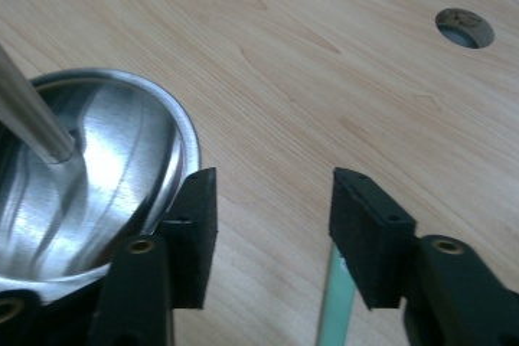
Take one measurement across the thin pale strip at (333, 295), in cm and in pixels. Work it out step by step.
Actual span ~ 1.5 cm
Endpoints: (323, 294), (352, 299)
Span in the image = sqrt((352 - 323)**2 + (299 - 294)**2) = 29 px
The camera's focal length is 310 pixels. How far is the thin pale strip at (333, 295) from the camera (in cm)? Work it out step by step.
Depth = focal length * actual span / span in the image = 310 * 1.5 / 29 = 16.0 cm
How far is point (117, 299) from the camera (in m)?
0.054
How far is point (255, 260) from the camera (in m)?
0.168
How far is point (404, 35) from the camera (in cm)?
25.4
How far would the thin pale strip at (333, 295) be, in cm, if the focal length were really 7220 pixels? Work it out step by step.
Depth = focal length * actual span / span in the image = 7220 * 1.5 / 29 = 373.4 cm
